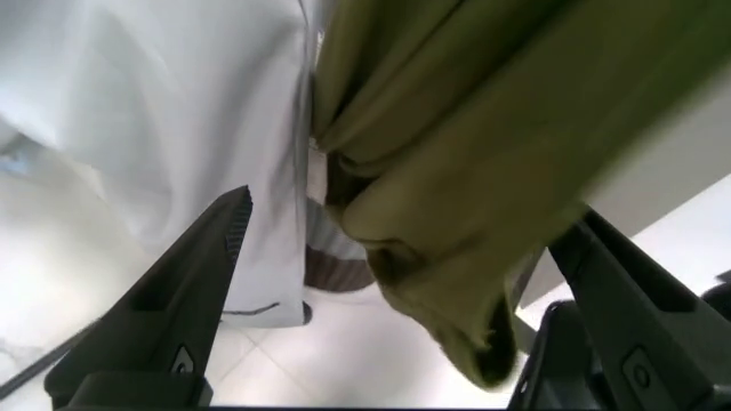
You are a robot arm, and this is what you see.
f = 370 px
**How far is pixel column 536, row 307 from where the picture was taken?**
0.832 m

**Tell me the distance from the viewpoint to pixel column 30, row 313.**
0.672 m

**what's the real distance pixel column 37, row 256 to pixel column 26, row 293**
0.081 m

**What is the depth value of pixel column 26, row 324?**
0.659 m

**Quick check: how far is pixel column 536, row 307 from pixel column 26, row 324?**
1.009 m

